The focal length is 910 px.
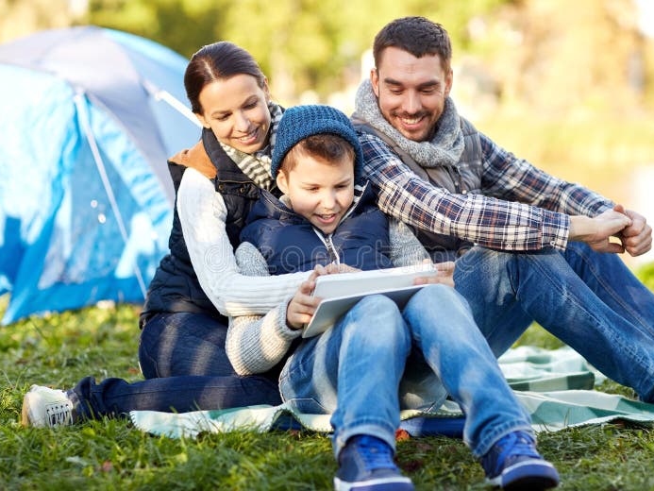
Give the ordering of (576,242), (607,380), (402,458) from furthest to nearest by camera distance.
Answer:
(607,380)
(576,242)
(402,458)

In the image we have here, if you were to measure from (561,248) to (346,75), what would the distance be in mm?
34647

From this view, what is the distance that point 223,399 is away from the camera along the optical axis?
316cm

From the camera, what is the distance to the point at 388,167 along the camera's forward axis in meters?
3.36

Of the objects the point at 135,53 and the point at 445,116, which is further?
the point at 135,53

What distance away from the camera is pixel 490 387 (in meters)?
2.47

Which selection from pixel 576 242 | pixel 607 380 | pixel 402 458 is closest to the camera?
pixel 402 458

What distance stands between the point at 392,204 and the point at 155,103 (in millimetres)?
3232

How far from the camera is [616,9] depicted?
33147 mm

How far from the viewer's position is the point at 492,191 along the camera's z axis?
13.0 ft

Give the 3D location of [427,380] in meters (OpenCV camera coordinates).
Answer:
(0.32, 0.44, 2.95)

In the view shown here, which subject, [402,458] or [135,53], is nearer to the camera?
[402,458]

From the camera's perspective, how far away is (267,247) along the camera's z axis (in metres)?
3.14

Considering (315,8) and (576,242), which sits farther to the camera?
(315,8)

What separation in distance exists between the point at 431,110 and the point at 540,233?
2.32 feet

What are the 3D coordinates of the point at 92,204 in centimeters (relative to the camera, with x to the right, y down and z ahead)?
(-156, -27, 607)

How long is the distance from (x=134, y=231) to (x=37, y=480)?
3.49 metres

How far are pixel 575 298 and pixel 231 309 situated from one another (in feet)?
3.88

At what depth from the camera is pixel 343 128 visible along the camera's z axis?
3119mm

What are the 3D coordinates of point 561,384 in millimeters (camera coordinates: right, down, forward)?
(998, 593, 3862)

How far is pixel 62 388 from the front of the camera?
12.9 ft

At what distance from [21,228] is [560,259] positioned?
4.10 metres

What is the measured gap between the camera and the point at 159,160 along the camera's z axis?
19.4ft
